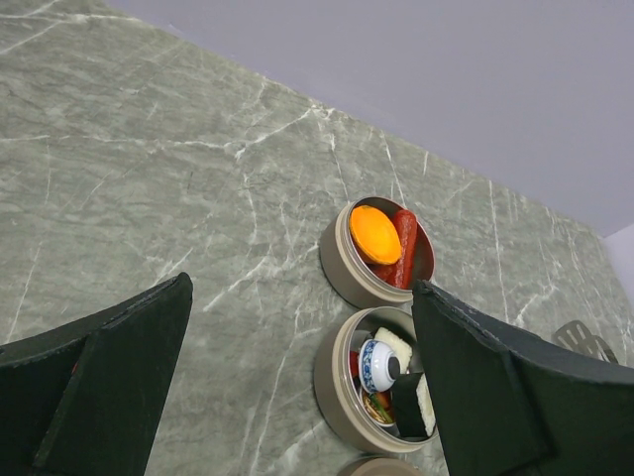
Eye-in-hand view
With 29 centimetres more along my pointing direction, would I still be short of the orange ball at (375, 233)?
No.
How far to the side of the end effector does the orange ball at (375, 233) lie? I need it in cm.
Right: 6.2 centimetres.
